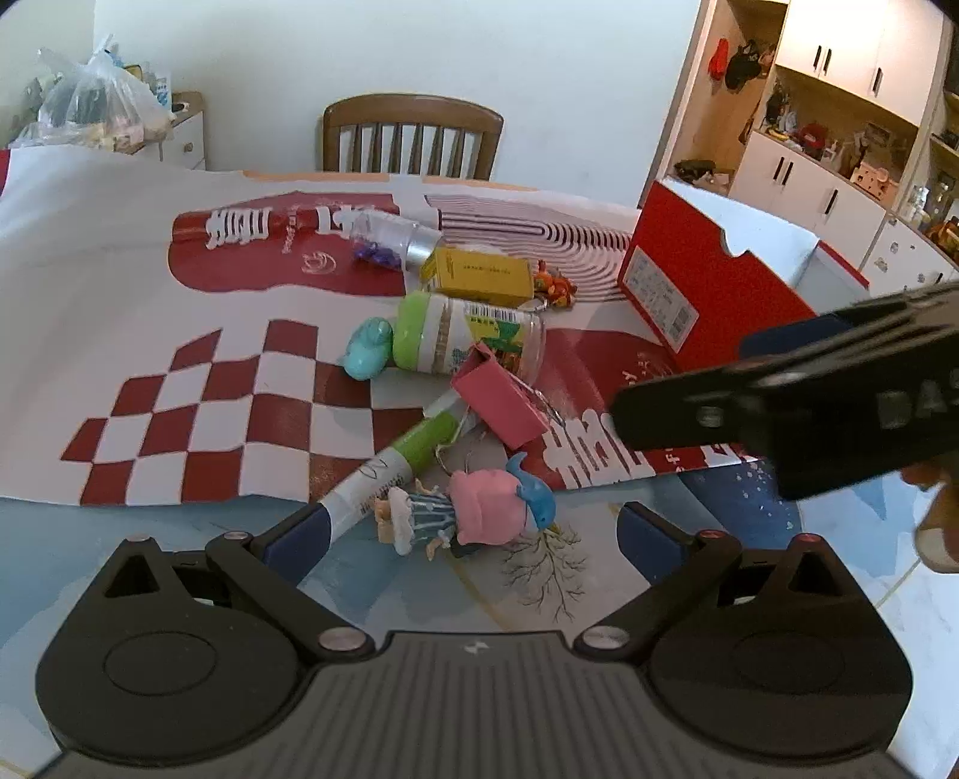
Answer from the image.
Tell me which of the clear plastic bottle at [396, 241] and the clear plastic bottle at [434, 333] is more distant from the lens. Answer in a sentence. Comparing how far the clear plastic bottle at [396, 241] and the clear plastic bottle at [434, 333] are from the camera, the farther is the clear plastic bottle at [396, 241].
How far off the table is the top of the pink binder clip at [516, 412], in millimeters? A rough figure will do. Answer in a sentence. The top of the pink binder clip at [516, 412] is 39 millimeters above the table.
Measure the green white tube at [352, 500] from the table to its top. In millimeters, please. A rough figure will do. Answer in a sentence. The green white tube at [352, 500] rises 20 millimeters from the table.
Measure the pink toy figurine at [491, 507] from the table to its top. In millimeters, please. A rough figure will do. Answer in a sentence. In this pose, the height of the pink toy figurine at [491, 507] is 28 millimeters.
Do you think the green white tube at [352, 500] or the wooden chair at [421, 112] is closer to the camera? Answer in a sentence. Of the two, the green white tube at [352, 500] and the wooden chair at [421, 112], the one nearest the camera is the green white tube.
